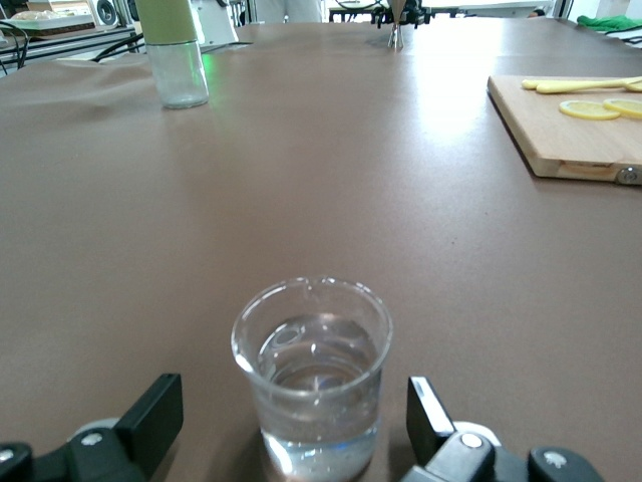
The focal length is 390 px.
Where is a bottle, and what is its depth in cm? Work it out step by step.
Position in the image: (173, 47)
Opposite edges: (148, 56), (198, 46)
Apparent size = √((198 - 148)² + (56 - 46)²) = 51 px
Physical size ≈ 6.9 cm
Depth = focal length × physical size / apparent size = 390 × 6.9 / 51 = 52.8 cm
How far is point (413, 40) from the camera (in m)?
1.038
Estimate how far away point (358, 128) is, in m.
0.454
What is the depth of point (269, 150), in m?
0.406
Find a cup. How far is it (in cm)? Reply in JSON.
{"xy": [313, 336], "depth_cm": 16.7}
